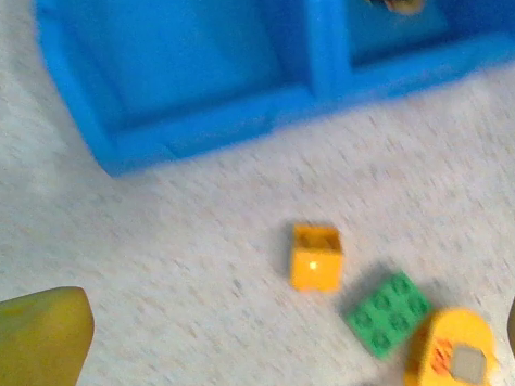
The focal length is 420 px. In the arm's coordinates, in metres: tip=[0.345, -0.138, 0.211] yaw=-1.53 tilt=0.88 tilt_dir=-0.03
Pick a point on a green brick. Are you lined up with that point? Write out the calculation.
Green brick: pixel (387, 317)
Spot straight below the gripper: (273, 329)
Gap right in the image ≈ 0.070 m
Gap up in the image ≈ 0.008 m
Image right, in the arm's axes = (cos(yaw), sin(yaw)) = (cos(-1.53), sin(-1.53)) = (0.041, -0.999)
Image up, in the arm's axes = (-sin(yaw), cos(yaw)) = (0.999, 0.041)
Move = gap right * image right + gap up * image up = 0.070 * (0.041, -0.999) + 0.008 * (0.999, 0.041) = (0.011, -0.070) m
New position = tip + move = (0.345, -0.138) + (0.011, -0.070) = (0.356, -0.208) m
Distance to move = sqrt(0.011^2 + (-0.070)^2) = 0.071 m
Lined up (within 0.02 m)? 0.071 >= 0.02, so no
